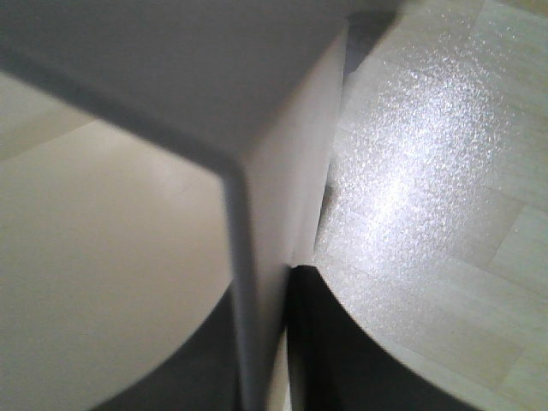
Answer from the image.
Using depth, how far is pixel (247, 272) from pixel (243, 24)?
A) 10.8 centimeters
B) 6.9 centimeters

B

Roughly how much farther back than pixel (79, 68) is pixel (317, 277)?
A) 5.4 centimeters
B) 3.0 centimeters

A

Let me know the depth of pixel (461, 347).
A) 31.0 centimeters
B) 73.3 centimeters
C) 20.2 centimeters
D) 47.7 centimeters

B

